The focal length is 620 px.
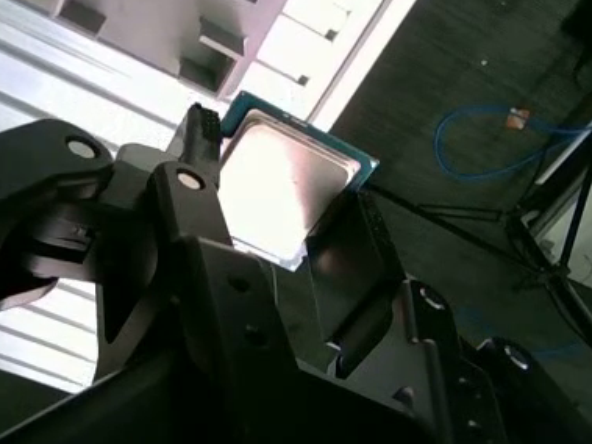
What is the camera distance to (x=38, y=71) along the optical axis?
452mm

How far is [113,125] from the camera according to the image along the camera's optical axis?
482 millimetres

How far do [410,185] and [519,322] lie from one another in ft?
1.97

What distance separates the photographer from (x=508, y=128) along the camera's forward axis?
1.49m

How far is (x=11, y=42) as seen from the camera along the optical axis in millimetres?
437

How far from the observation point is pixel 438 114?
1.45m

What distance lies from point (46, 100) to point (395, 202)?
3.583 ft

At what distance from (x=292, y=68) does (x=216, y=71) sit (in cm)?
6.0

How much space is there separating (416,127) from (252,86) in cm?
104.1

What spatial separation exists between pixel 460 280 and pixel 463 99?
0.53 meters

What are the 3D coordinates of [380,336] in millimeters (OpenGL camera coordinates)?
(16, -22, -123)

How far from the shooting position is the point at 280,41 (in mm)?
459

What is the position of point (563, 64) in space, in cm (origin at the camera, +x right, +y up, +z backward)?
(58.0, 34.3, -140.8)

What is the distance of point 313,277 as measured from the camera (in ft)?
0.49

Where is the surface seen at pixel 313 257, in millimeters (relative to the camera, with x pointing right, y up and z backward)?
(4, -9, -154)

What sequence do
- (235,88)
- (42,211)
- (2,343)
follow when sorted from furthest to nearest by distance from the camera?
(2,343) → (235,88) → (42,211)

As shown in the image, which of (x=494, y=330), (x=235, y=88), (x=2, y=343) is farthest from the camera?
(x=494, y=330)

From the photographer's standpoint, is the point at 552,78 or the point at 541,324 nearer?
the point at 552,78

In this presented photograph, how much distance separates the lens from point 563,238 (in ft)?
4.96

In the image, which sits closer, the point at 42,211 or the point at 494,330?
the point at 42,211

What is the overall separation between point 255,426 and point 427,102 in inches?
56.16

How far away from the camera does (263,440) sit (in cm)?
6.6
